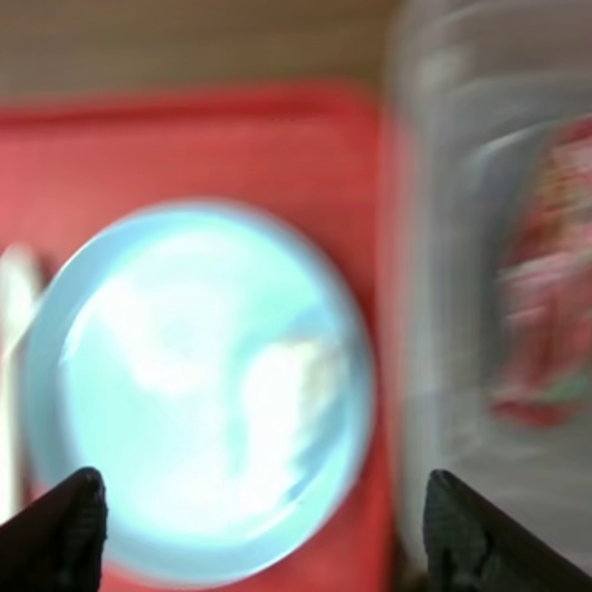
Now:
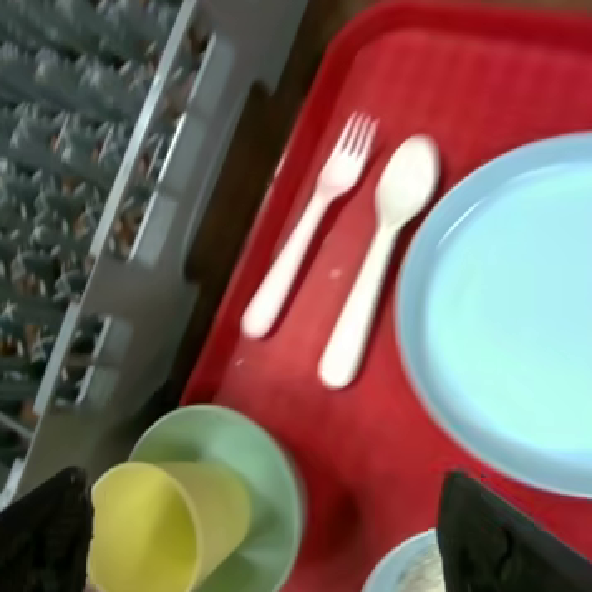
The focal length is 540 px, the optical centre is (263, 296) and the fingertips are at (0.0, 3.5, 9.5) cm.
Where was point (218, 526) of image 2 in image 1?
out of view
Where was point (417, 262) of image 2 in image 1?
[37, 381]
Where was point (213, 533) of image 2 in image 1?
out of view
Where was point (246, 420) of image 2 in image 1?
out of view
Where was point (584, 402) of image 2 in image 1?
[222, 475]
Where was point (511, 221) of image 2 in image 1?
[114, 312]
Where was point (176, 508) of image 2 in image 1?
out of view
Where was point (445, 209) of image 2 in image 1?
[46, 319]
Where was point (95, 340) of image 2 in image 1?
out of view
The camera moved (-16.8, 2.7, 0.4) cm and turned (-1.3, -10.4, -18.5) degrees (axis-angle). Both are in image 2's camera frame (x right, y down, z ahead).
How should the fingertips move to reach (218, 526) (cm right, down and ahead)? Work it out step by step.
Same point in image 1: out of view, so can't triangulate
Depth by eye ≈ 27.8 cm
Right of the camera = (x - centre x) · depth / focal length = (218 - 263) · 27.8 / 540 = -2.3 cm
Down from the camera = (y - centre y) · depth / focal length = (526 - 296) · 27.8 / 540 = 11.8 cm
Offset = (right, down, depth) - fingertips = (-2.3, 11.8, 27.8) - (0.0, 3.5, 9.5) = (-2.3, 8.3, 18.3) cm
Between the fingers? no
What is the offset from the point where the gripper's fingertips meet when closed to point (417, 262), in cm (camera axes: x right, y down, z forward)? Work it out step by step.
Same point in image 1: (37, 381)
Lens distortion: small
Without the rotation = (37, 381) rotated by (1.3, 10.4, 18.5) degrees = (132, 308)
Disparity in x = 132 - 417 = -285 px
Pixels from centre = 132 - 263 = -131 px
Depth = (focal length · move right - pixels from centre · move ahead) / disparity = (540 · (-16.8) - (-131) · 0.4) / (-285) = (-9072 - (-52.4)) / (-285) = -9019.6 / (-285) = 31.6 cm
Right of the camera = (x - centre x) · depth / focal length = (417 - 263) · 31.6 / 540 = 9.0 cm
Down from the camera = (y - centre y) · depth / focal length = (262 - 296) · 31.6 / 540 = -2.0 cm
Offset = (right, down, depth) - fingertips = (9.0, -2.0, 31.6) - (0.0, 3.5, 9.5) = (9.0, -5.5, 22.1) cm
Between the fingers? no
